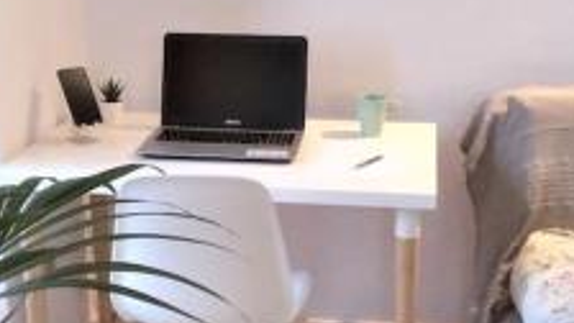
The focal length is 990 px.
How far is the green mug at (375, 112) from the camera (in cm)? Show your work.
Opposite edges: (373, 93), (373, 136)
Real size: about 11.7 cm
Apparent size = 136 - 93 = 43 px
Depth = focal length * real size / apparent size = 990 * 11.7 / 43 = 269.4 cm
